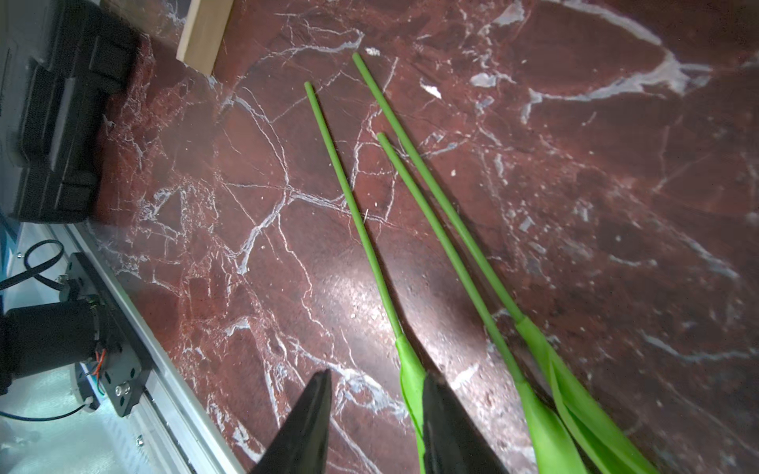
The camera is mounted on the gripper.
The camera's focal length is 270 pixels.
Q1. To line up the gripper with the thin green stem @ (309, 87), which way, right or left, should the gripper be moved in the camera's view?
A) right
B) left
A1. B

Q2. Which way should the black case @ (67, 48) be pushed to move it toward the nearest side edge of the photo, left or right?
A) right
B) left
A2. B

